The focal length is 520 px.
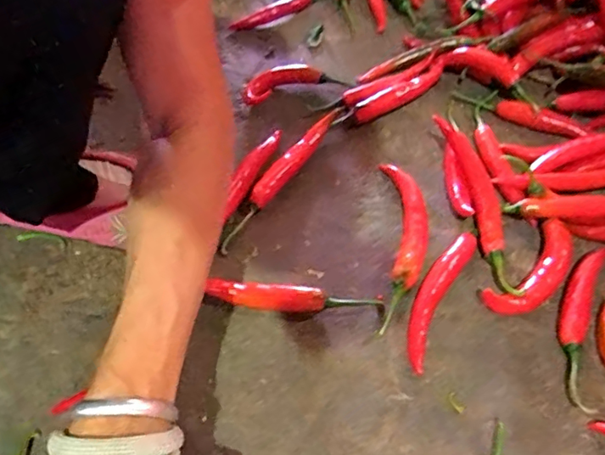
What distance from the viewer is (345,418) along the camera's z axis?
374 millimetres

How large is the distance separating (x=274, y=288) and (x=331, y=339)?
6.1 centimetres

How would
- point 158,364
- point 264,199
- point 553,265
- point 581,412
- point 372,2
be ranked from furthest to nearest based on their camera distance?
point 372,2 > point 264,199 > point 553,265 > point 581,412 > point 158,364

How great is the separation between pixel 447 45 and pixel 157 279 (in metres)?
0.430

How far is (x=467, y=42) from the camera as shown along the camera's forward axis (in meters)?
0.563

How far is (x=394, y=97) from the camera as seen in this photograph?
53.9 centimetres

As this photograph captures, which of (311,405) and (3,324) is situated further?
(3,324)

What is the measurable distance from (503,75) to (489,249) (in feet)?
0.708

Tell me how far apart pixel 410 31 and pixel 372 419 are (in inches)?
17.41

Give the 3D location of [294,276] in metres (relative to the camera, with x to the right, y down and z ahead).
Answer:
(-0.007, 0.042, 0.444)

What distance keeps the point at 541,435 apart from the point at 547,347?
64 millimetres

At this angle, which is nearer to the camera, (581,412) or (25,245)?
(581,412)

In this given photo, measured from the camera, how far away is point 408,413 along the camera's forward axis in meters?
0.370

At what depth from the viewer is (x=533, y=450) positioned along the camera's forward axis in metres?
0.356

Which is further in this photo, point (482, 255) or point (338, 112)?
point (338, 112)

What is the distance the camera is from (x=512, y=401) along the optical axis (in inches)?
14.58

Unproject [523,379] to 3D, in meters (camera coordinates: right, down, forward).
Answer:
(0.160, 0.110, 0.379)

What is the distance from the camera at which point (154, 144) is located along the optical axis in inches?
13.57

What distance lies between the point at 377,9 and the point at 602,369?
482 millimetres

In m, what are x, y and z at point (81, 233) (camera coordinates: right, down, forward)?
(-0.192, 0.005, 0.451)

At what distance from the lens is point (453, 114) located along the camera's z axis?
535 mm

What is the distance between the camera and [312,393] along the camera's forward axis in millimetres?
385

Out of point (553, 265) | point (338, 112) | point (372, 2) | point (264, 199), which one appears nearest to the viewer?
point (553, 265)
